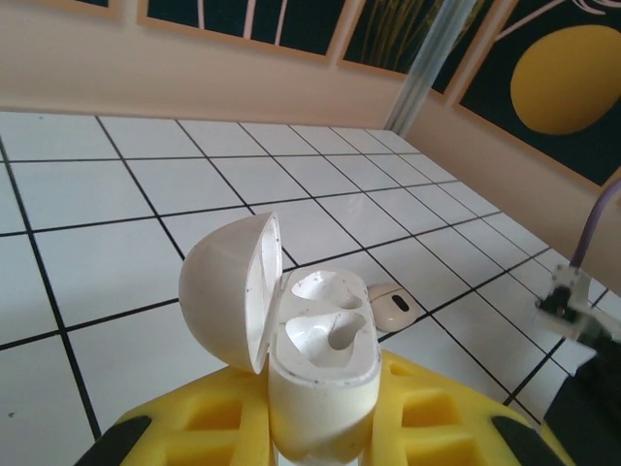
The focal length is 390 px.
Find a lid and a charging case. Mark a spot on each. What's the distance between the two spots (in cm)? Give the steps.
Lid: pixel (231, 272), depth ≈ 6.5 cm
Charging case: pixel (307, 317), depth ≈ 7.5 cm
Gap across the image ≈ 1.6 cm
Depth gap = 7.5 − 6.5 = 1.0 cm
Total distance = √(gap across the image² + depth gap²) = √(1.6² + 1.0²) = 1.9 cm
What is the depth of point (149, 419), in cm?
6.2
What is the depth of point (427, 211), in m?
0.58
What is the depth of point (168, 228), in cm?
35.1
